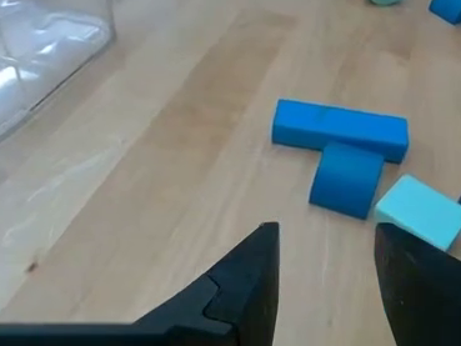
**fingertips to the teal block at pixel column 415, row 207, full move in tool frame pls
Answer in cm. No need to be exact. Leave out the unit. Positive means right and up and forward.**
[5, -2, 7]

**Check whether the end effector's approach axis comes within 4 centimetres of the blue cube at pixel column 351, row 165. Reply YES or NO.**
YES

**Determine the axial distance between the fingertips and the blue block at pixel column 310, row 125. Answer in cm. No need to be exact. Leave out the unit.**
12

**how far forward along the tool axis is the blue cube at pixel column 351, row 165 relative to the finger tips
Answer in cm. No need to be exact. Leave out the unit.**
9

